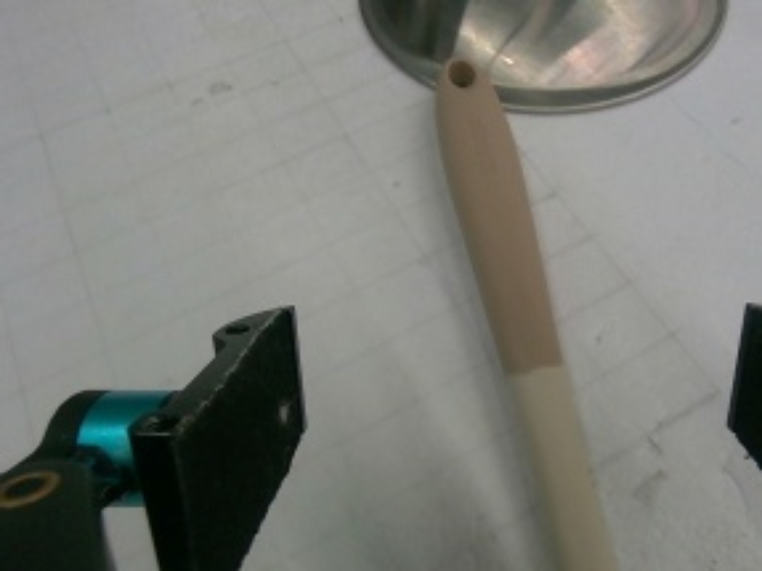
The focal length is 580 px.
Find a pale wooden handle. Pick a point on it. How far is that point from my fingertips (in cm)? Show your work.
Where the fingertips would meet: at (502, 351), depth ≈ 11.2 cm
Pale wooden handle: at (473, 134), depth ≈ 17.7 cm
Ahead = object depth - fingertip depth = 17.7 - 11.2 = 6.5 cm
Right of the fingertips ≈ -0.4 cm
Down from the fingertips ≈ -6.3 cm
Straight-line distance = √(ahead² + right² + down²) = √(6.5² + (-0.4)² + (-6.3)²) = 9.1 cm
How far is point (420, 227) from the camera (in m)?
0.18
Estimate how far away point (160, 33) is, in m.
0.23
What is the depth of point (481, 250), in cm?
16.5
